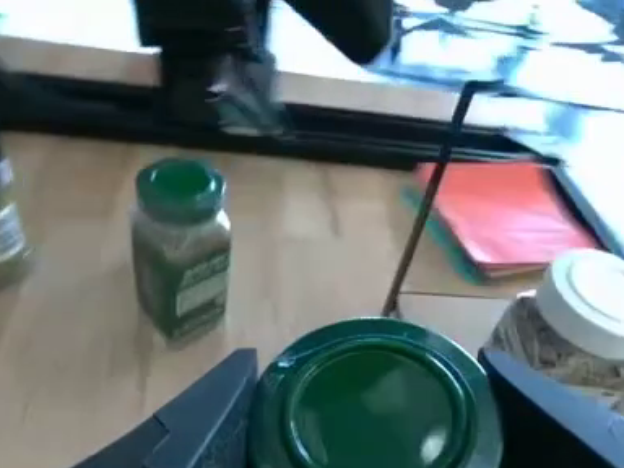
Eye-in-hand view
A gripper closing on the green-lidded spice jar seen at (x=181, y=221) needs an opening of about 2.1 inches.
